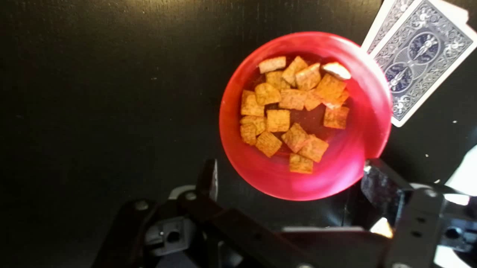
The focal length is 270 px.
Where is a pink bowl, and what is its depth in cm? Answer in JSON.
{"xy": [356, 142], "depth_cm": 21.5}
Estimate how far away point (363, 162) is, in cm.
20.3
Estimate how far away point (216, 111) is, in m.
0.236
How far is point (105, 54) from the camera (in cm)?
22.6
